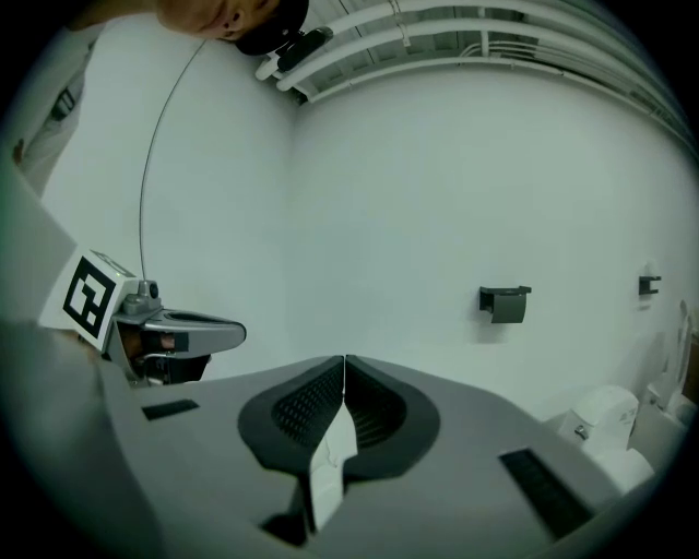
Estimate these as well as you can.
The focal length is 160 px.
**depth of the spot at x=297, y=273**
About 38.2 in

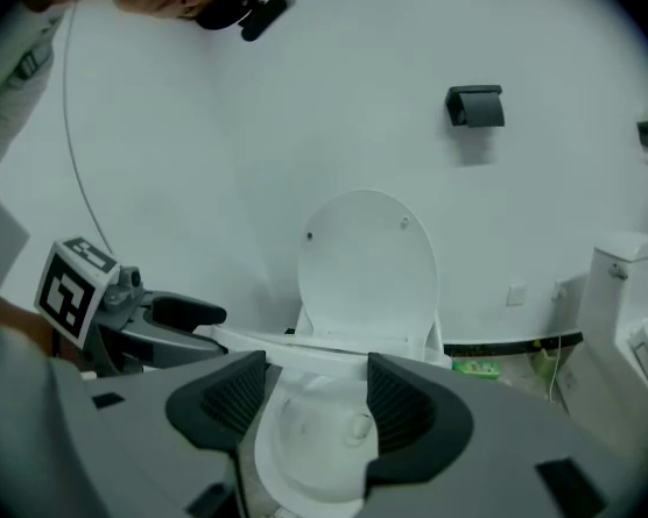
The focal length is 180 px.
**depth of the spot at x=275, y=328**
About 42.5 in

